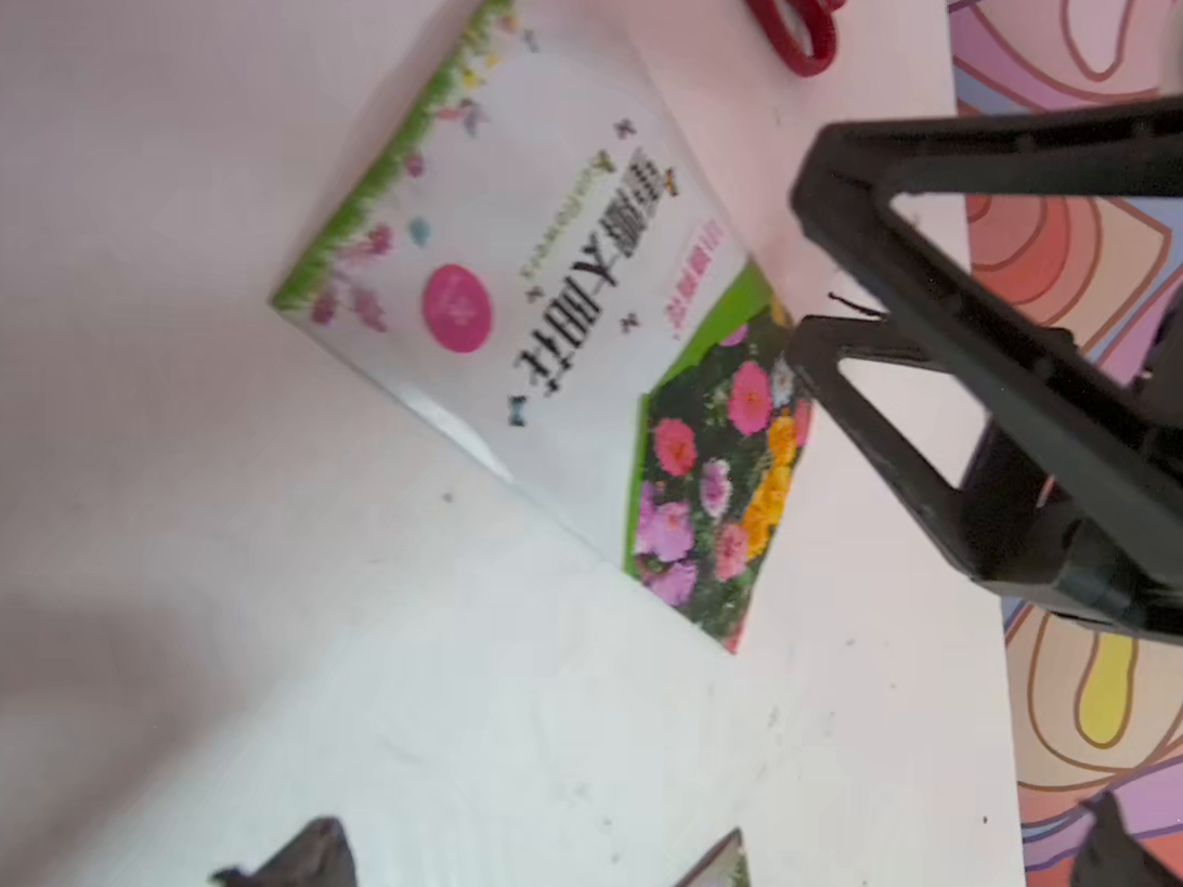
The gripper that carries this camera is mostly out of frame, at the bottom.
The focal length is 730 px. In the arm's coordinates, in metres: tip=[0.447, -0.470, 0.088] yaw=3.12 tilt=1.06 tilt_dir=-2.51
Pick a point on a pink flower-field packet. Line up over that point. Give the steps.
Pink flower-field packet: pixel (528, 273)
Going straight down, the gripper lands at: (409, 765)
Offset right in the picture ≈ 0.023 m
Offset up in the picture ≈ 0.092 m
Picture right, in the arm's axes = (cos(yaw), sin(yaw)) = (cos(3.12), sin(3.12)) = (-1.000, 0.022)
Picture up, in the arm's axes = (-sin(yaw), cos(yaw)) = (-0.022, -1.000)
Move = offset right · picture right + offset up · picture up = 0.023 · (-1.000, 0.022) + 0.092 · (-0.022, -1.000) = (-0.025, -0.091) m
New position = tip + move = (0.447, -0.470) + (-0.025, -0.091) = (0.422, -0.561) m
Length of the move = √((-0.025)² + (-0.091)²) = 0.094 m
Lined up before the move (within 0.02 m)? 0.094 ≥ 0.02, so no
